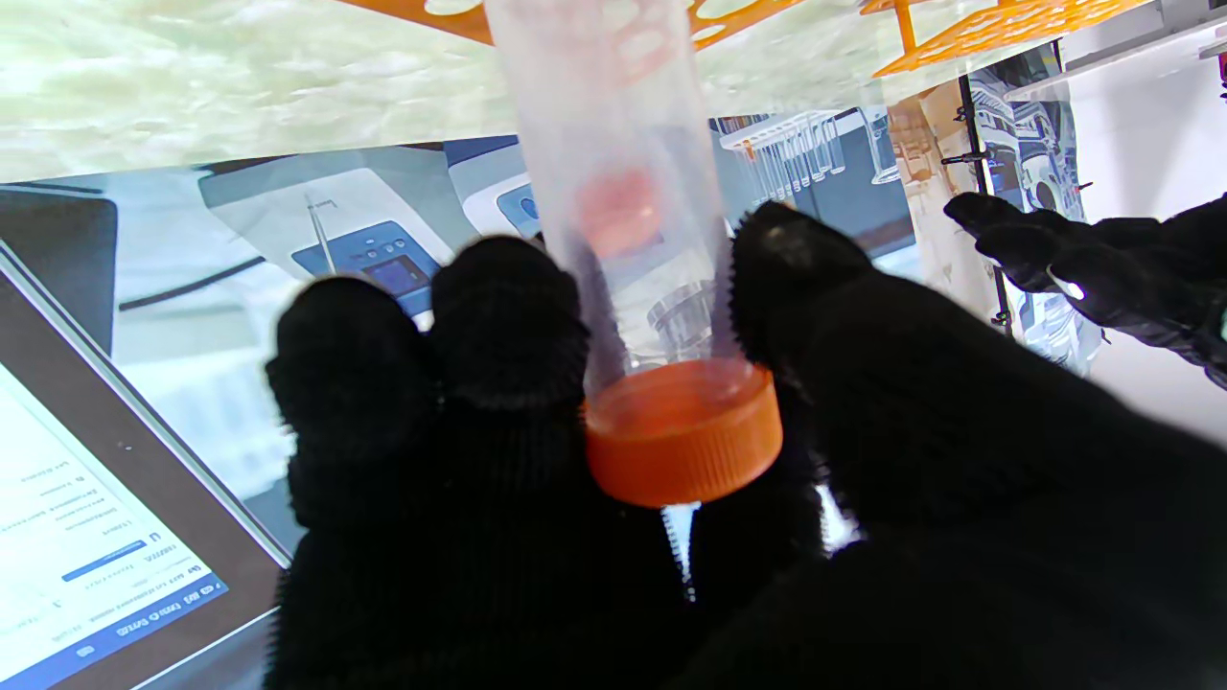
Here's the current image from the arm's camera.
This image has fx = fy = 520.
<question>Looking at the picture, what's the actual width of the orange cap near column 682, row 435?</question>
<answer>2.5 cm</answer>
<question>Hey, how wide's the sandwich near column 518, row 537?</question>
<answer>I'd need a view that shows the sandwich, and this one doesn't.</answer>
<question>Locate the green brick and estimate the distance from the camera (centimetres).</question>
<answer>I don't see a green brick.</answer>
